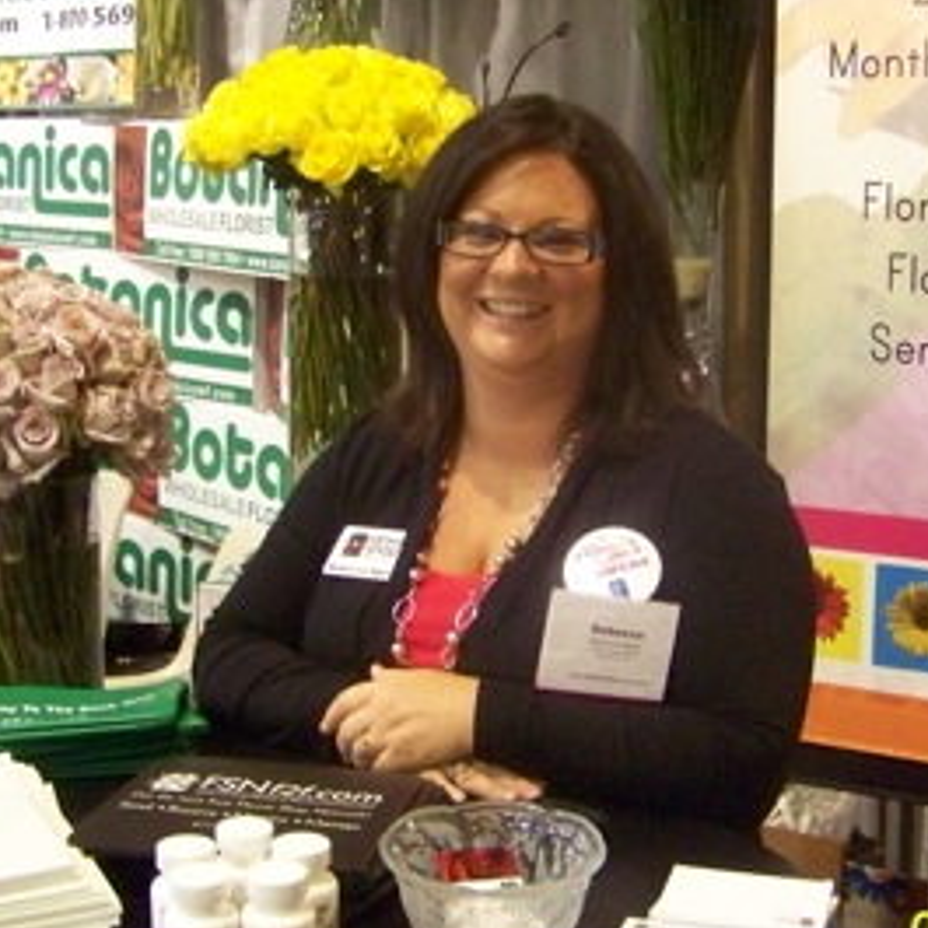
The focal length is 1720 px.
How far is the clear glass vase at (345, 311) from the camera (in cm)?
253.9
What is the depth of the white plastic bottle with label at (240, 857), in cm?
114.6
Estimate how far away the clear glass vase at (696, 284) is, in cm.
255.3
